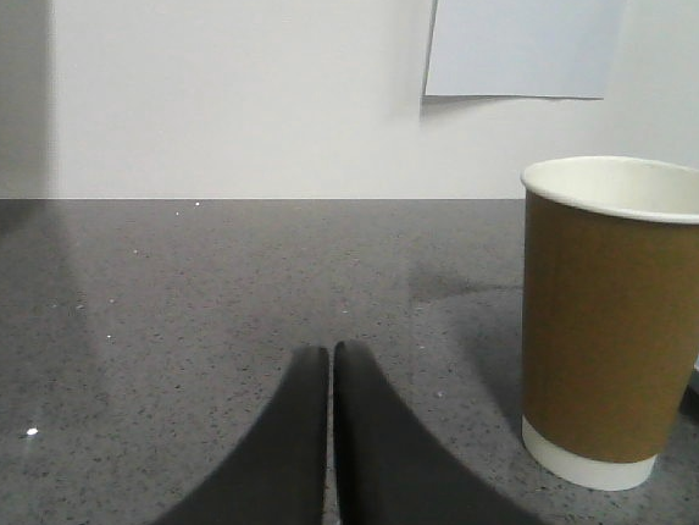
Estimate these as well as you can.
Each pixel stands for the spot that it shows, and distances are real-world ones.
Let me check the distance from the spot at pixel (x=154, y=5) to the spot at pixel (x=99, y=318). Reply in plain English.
Measured point to point, the spot at pixel (x=154, y=5) and the spot at pixel (x=99, y=318) are 13.4in apart.
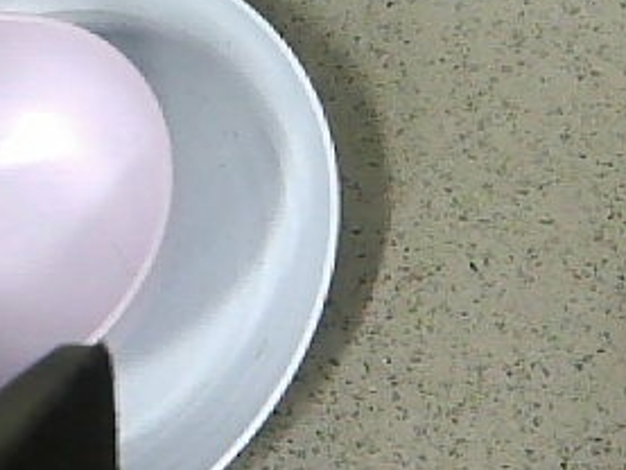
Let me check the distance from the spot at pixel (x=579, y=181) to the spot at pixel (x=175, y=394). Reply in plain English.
Measured point to point, the spot at pixel (x=579, y=181) and the spot at pixel (x=175, y=394) are 6.0in apart.
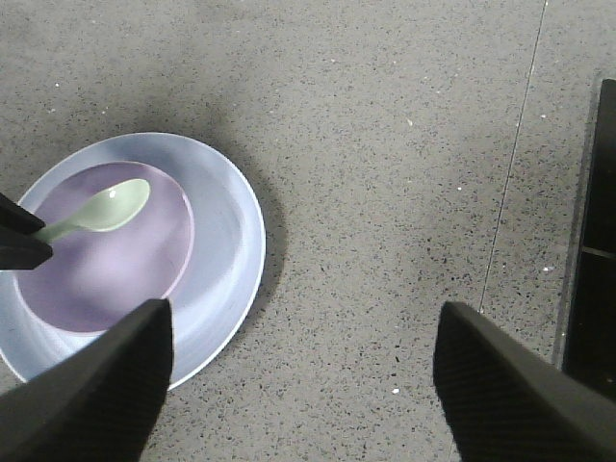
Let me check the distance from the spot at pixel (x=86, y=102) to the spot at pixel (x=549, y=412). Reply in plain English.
Measured point to point, the spot at pixel (x=86, y=102) and the spot at pixel (x=549, y=412) are 19.9in apart.
